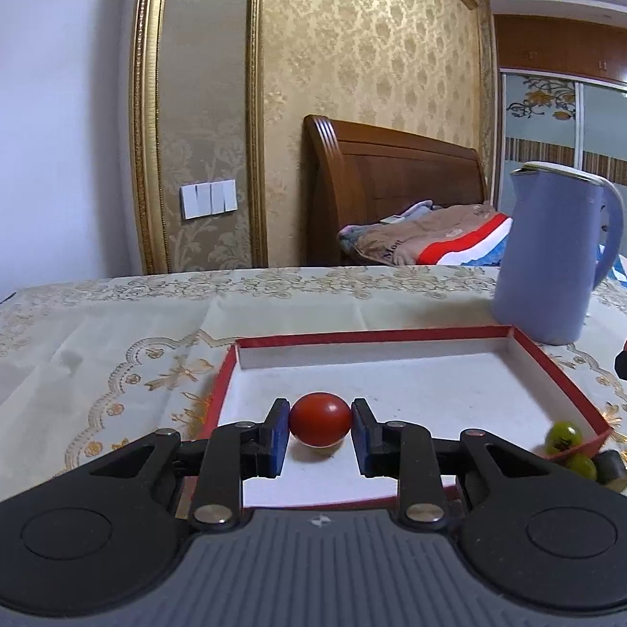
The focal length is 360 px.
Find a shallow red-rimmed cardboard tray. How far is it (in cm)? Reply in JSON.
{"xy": [452, 386], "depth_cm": 33.9}
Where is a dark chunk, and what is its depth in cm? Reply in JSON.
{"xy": [610, 469], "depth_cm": 19.1}
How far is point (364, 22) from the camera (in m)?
1.181
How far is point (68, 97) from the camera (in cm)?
59.7
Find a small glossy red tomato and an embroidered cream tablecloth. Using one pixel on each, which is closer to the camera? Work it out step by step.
Small glossy red tomato: at (319, 419), depth ≈ 13.7 cm
Embroidered cream tablecloth: at (82, 338), depth ≈ 41.7 cm
Comparison: 13.7 < 41.7
Answer: small glossy red tomato
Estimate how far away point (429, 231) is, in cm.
128.1
